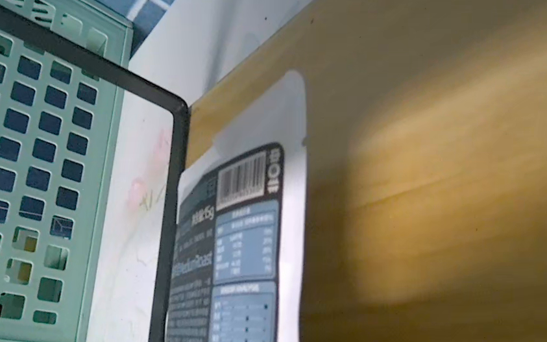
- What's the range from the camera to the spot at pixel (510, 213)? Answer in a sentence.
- It's 0.083 m away.
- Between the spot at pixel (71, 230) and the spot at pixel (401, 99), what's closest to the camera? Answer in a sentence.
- The spot at pixel (401, 99) is closer.
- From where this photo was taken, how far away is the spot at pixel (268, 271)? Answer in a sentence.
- The camera is 0.104 m from the spot at pixel (268, 271).
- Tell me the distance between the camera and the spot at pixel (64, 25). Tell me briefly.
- Looks like 0.341 m.
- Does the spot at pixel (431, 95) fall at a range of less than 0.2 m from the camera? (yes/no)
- yes
